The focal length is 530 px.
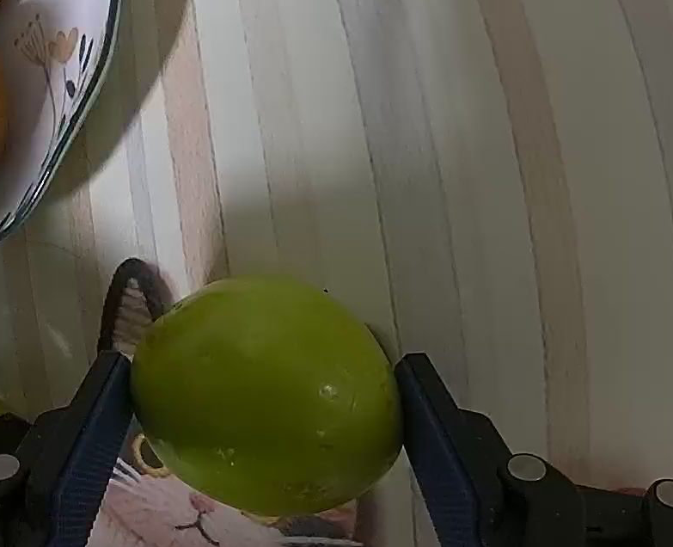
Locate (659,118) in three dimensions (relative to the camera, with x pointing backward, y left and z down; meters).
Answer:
(-0.119, -0.088, -0.038)

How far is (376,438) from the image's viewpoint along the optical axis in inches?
4.03

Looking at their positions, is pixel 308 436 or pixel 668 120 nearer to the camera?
pixel 308 436

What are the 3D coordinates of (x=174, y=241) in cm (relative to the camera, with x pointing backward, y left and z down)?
(-15.5, 4.9, -0.9)

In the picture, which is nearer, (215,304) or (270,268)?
(215,304)

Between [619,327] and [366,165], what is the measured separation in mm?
81

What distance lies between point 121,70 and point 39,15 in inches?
1.75

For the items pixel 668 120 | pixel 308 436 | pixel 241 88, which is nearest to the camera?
pixel 308 436

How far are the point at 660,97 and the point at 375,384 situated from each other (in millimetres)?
105

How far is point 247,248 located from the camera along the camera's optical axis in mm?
150

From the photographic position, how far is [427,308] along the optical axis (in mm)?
139

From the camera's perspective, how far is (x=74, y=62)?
149mm

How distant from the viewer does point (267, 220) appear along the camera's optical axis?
14.8 cm

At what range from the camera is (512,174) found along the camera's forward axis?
0.130m

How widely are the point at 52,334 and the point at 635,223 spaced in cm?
18.9

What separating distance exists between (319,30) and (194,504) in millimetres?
153

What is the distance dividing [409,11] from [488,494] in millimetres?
120

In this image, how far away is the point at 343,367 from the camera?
10.1 cm

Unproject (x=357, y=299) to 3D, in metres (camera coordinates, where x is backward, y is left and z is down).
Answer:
(-0.143, -0.006, 0.007)

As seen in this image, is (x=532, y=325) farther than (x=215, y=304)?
Yes

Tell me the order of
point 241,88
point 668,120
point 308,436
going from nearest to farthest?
point 308,436 → point 668,120 → point 241,88

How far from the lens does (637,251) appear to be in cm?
12.3

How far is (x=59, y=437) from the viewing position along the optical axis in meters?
0.078
